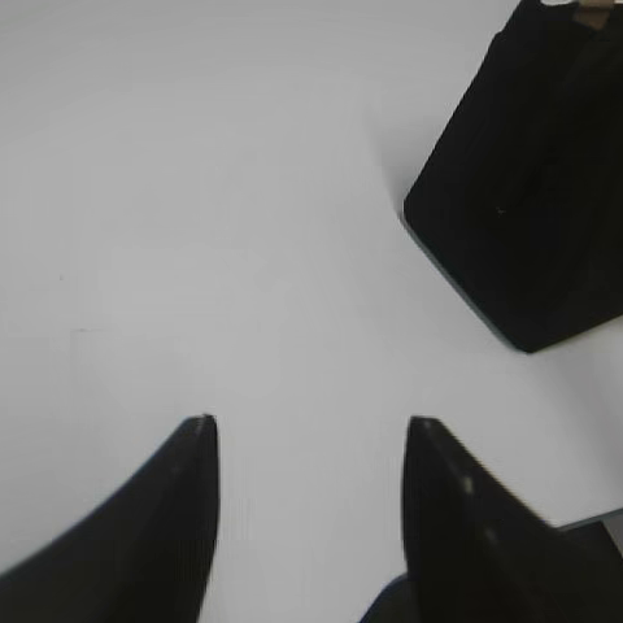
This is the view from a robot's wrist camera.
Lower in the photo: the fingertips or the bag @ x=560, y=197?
The fingertips

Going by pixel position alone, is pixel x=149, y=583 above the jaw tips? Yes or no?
No

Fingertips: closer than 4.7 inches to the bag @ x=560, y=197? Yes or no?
No

